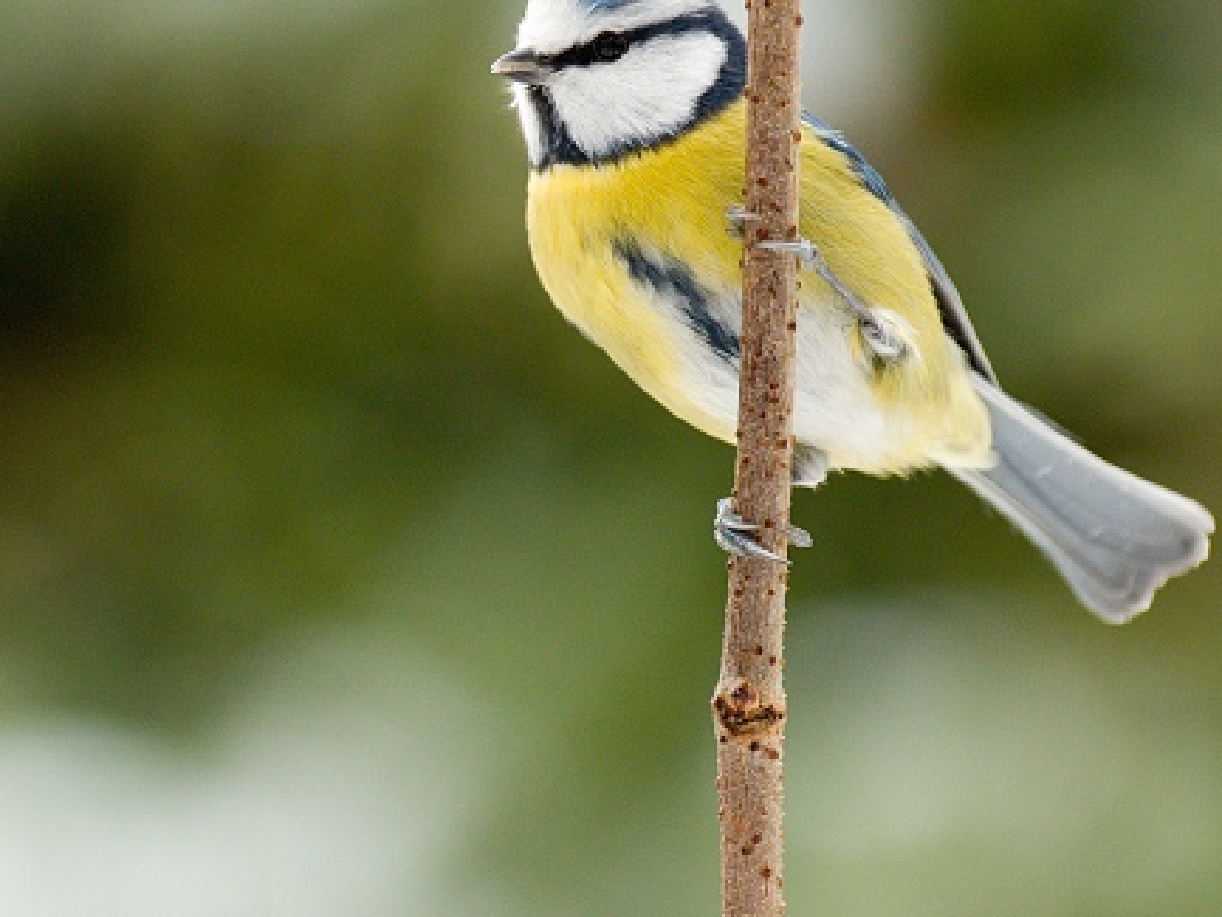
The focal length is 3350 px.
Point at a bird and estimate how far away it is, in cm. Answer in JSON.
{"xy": [859, 275], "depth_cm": 42.6}
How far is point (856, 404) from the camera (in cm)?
43.0
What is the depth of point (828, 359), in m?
0.426
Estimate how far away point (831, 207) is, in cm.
43.8
